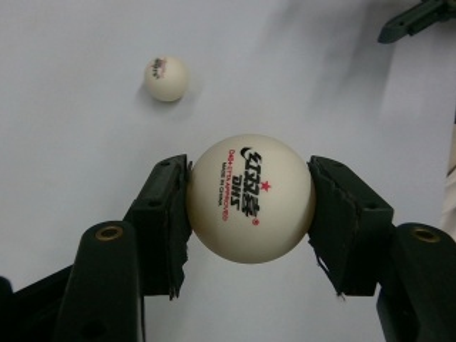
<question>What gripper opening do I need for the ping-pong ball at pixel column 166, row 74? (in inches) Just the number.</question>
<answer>1.5</answer>
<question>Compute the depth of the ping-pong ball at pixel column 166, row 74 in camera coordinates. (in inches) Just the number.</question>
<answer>10.1</answer>
